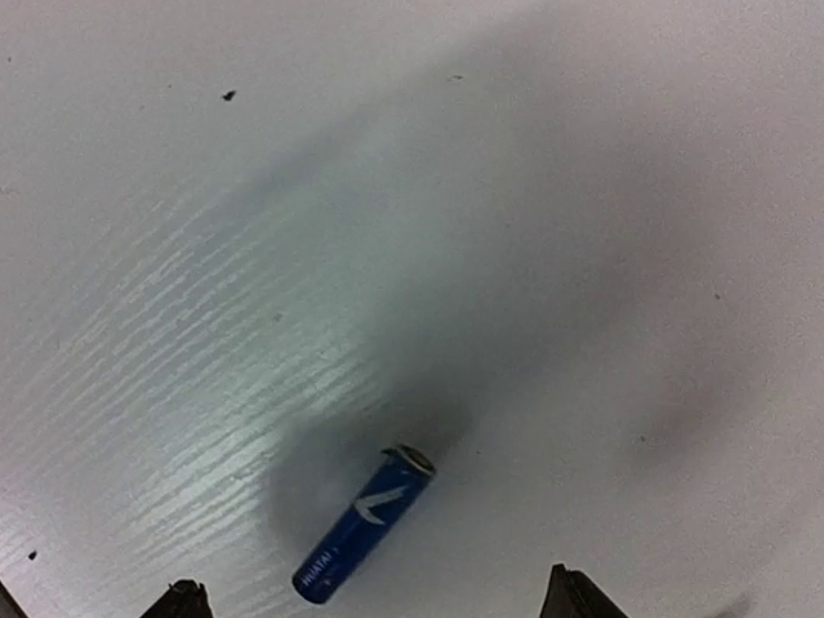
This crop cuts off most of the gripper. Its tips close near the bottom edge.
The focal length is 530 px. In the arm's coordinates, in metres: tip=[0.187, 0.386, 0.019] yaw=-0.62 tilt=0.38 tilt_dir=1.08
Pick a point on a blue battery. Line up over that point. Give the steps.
Blue battery: pixel (365, 526)
Where the gripper would land: (381, 554)
Offset right in the picture: about -0.003 m
Offset up in the picture: about 0.011 m
Picture right, in the arm's axes = (cos(yaw), sin(yaw)) = (cos(-0.62), sin(-0.62)) = (0.814, -0.581)
Picture up, in the arm's axes = (-sin(yaw), cos(yaw)) = (0.581, 0.814)
Move = offset right * picture right + offset up * picture up = -0.003 * (0.814, -0.581) + 0.011 * (0.581, 0.814) = (0.004, 0.011) m
Target = tip + move = (0.187, 0.386) + (0.004, 0.011) = (0.191, 0.397) m
Distance to move = sqrt(0.004^2 + 0.011^2) = 0.012 m
Already lined up (within 0.02 m)? 0.012 < 0.02, so yes
